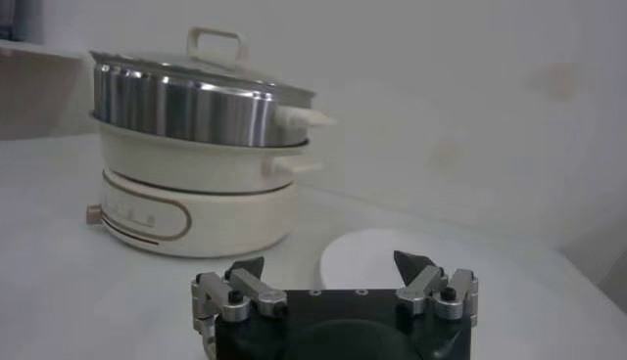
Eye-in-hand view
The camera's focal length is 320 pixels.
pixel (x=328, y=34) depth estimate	72.2 centimetres
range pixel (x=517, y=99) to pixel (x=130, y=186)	68.5 centimetres
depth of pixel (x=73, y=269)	34.8 centimetres
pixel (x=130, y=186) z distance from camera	37.3 centimetres
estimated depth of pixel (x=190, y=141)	34.3 centimetres
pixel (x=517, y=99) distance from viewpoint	62.9 centimetres
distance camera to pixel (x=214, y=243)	39.5 centimetres
